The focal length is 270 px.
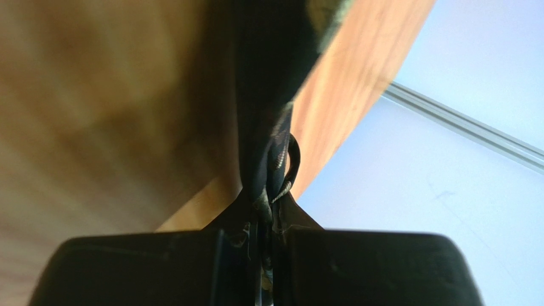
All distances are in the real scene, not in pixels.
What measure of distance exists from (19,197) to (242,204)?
0.210 feet

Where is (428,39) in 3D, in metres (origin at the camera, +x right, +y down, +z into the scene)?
(0.310, -0.218, 0.527)

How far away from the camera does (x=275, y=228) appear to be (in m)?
0.08

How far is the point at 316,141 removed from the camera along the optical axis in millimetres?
313

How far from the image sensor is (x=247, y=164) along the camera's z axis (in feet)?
0.34

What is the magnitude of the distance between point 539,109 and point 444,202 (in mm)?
238

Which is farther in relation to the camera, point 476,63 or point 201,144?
point 476,63

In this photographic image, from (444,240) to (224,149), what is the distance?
0.376ft

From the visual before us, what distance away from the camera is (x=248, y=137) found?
9.9 cm

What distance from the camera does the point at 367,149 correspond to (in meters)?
0.55

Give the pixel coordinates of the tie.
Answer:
[268, 95]

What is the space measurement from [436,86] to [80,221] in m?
0.67

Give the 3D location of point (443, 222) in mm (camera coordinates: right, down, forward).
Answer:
(325, 131, 505)

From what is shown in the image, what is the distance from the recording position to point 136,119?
8.2cm

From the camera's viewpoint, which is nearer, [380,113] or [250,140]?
[250,140]

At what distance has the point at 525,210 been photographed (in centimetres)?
51.5

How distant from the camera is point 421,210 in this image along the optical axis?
1.680ft

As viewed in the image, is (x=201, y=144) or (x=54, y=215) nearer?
(x=54, y=215)
